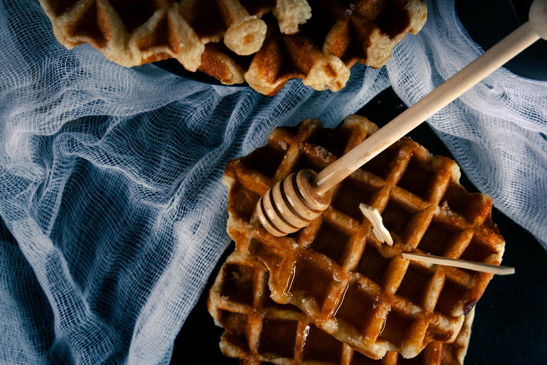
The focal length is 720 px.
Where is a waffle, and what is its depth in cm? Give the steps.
Pixel: (350, 248)
Opposite edges: (227, 163), (479, 296)
Span in pixels = √((479 - 227)² + (296 - 163)²) = 285 px
Actual span ≈ 12.2 cm
Depth = focal length × actual span / span in pixels = 720 × 12.2 / 285 = 30.8 cm
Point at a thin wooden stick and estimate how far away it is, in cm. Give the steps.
Pixel: (460, 263)
Opposite edges: (402, 254), (514, 272)
Span in pixels = √((514 - 402)² + (272 - 254)²) = 113 px
Actual span ≈ 4.1 cm
Depth = focal length × actual span / span in pixels = 720 × 4.1 / 113 = 26.1 cm
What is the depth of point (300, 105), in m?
0.357
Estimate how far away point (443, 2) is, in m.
0.319
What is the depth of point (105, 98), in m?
0.335
